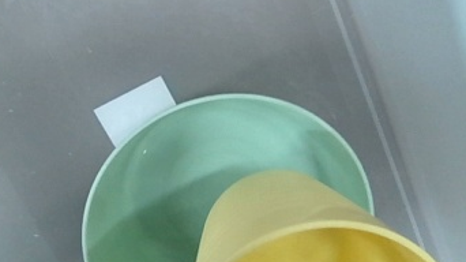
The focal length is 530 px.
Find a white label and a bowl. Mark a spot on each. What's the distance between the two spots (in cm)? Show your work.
White label: at (132, 109), depth ≈ 24.5 cm
Bowl: at (180, 187), depth ≈ 24.0 cm
Offset across the image ≈ 4.2 cm
Depth offset = 24.5 - 24.0 = 0.5 cm
Straight-line distance = sqrt(offset across the image^2 + depth offset^2) = sqrt(4.2^2 + 0.5^2) = 4.2 cm
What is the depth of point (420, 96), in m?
0.255
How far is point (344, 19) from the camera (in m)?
0.241
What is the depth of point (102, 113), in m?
0.244
